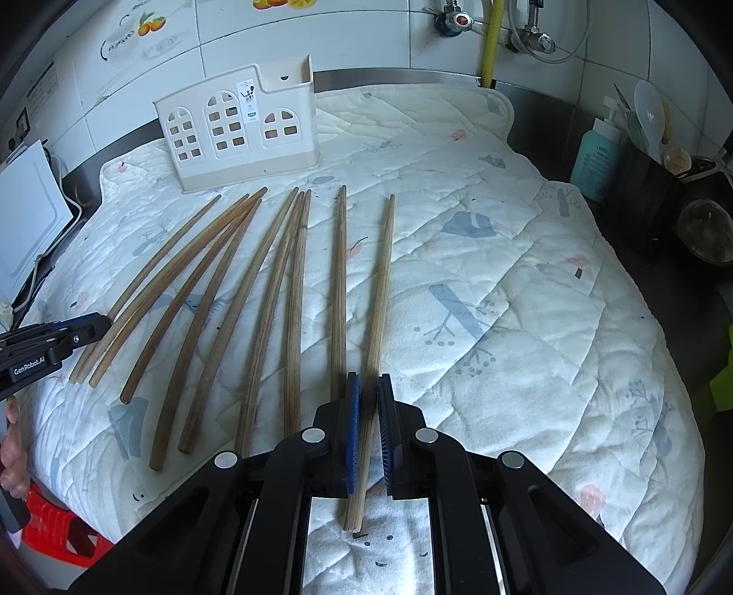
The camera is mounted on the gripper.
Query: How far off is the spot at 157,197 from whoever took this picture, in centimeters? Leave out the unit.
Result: 30.3
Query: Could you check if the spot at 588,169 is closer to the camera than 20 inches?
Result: yes
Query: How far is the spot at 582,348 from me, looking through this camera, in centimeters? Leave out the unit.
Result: 13.3
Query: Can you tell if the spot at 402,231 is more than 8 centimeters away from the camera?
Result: yes
